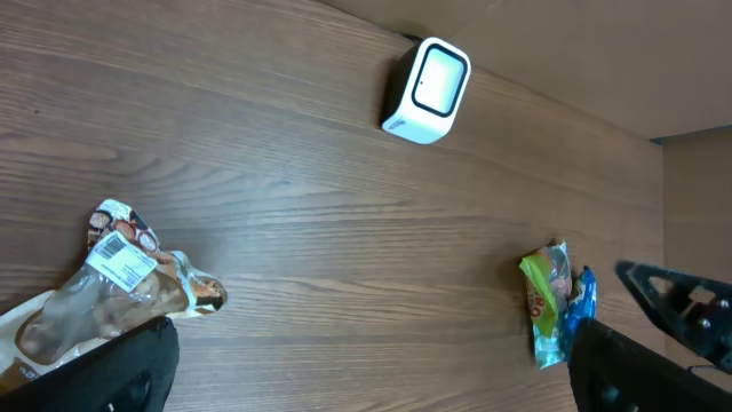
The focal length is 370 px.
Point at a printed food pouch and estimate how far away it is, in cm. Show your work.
Pixel: (544, 264)
Opposite edges: (541, 249), (561, 359)
Size in pixels = sqrt((561 - 541)^2 + (359 - 249)^2) = 112 px
Physical size: about 19.7 cm
Depth = focal length * physical size / size in pixels = 370 * 19.7 / 112 = 65.1 cm
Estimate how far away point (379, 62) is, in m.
0.550
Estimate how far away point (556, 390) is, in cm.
69.3
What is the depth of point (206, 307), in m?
0.367
